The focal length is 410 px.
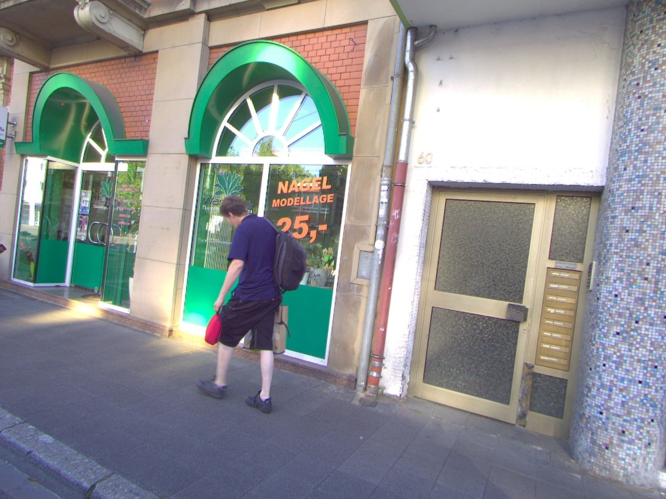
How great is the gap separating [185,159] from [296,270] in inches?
116

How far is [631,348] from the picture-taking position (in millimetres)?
3120

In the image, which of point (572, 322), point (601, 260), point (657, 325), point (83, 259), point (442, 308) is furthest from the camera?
point (83, 259)

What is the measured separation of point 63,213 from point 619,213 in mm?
10197

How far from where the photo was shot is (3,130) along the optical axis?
729 cm

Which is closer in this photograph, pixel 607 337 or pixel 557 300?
pixel 607 337

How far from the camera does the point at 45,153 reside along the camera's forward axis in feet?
23.1

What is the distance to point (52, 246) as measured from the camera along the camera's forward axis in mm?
7279

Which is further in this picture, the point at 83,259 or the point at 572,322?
the point at 83,259

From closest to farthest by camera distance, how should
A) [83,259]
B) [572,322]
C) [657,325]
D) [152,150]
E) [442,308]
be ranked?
[657,325] → [572,322] → [442,308] → [152,150] → [83,259]

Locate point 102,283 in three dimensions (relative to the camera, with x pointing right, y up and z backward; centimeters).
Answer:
(-359, -51, -625)

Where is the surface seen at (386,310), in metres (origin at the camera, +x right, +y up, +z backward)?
(0.55, -0.60, -4.21)

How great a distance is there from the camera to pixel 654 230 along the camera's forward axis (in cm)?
310

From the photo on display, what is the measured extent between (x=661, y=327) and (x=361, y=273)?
2.49 metres

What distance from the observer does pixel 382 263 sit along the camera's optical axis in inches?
170

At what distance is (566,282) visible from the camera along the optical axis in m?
3.90

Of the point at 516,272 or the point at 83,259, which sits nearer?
the point at 516,272

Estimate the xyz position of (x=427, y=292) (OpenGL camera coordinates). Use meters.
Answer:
(1.01, -0.45, -4.44)

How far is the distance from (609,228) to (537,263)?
0.75m

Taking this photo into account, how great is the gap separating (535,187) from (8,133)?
890 centimetres

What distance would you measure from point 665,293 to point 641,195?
71cm

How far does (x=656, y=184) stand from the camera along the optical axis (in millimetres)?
3111

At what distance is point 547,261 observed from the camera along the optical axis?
3971mm
